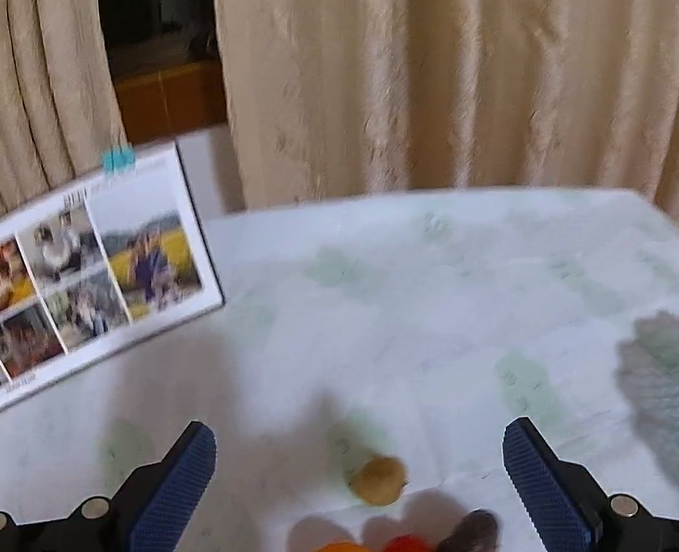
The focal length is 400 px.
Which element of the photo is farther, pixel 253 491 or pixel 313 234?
pixel 313 234

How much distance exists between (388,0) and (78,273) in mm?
462

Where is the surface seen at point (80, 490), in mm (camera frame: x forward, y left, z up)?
(196, 176, -136)

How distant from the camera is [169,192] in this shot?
290 millimetres

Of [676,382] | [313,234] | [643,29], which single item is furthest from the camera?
[643,29]

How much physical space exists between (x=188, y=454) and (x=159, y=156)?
0.838ft

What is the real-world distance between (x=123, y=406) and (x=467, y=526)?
24.3 centimetres

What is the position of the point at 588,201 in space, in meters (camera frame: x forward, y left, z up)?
(0.451, -0.327, 0.107)

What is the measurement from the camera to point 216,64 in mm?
552

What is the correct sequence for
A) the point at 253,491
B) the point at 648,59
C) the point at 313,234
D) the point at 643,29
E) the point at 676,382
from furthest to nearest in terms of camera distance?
the point at 648,59 → the point at 643,29 → the point at 313,234 → the point at 676,382 → the point at 253,491

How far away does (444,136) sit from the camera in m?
0.59

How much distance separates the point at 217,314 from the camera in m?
0.33

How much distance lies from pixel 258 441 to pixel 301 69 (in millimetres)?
511

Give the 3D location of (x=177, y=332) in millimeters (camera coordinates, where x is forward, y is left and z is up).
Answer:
(311, 135, -45)

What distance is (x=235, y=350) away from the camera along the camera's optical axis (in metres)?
0.29

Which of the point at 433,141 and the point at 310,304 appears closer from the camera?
the point at 310,304

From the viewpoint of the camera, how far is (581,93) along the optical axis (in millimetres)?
636

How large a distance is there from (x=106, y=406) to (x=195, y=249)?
0.470 feet

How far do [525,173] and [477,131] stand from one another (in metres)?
0.12

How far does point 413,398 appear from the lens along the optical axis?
24.9cm

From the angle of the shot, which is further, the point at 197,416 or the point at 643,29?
the point at 643,29

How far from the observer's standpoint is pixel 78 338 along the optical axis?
0.902 ft

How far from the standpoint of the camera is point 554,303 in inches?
12.23
